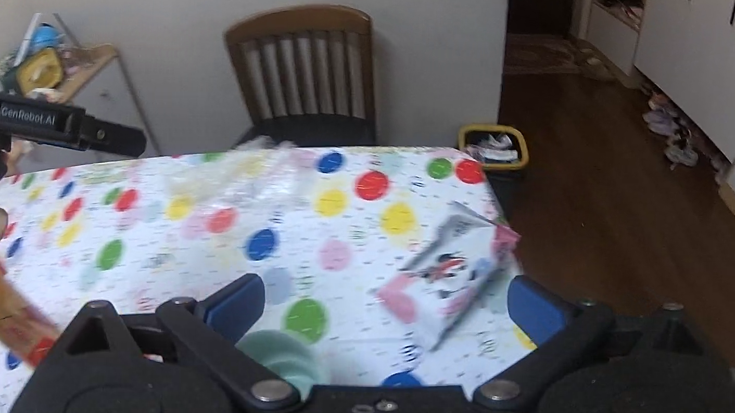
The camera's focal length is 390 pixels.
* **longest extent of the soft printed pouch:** 0.124 meters
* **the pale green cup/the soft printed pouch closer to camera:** The pale green cup
